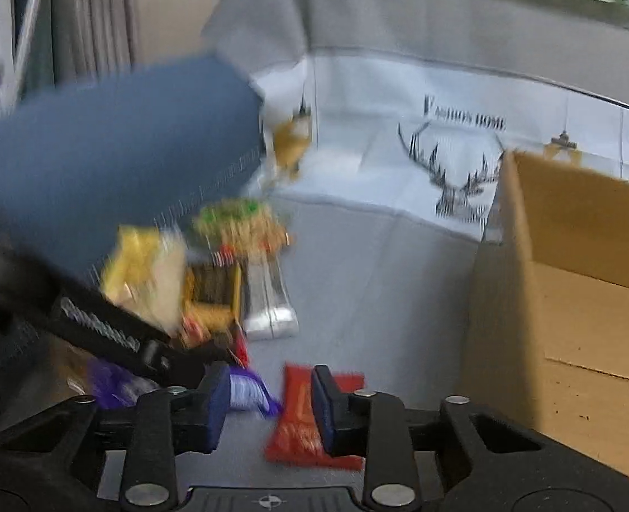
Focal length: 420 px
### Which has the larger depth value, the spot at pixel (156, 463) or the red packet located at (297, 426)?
The red packet located at (297, 426)

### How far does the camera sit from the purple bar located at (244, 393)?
~265 mm

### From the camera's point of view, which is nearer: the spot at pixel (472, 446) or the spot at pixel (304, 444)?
The spot at pixel (472, 446)

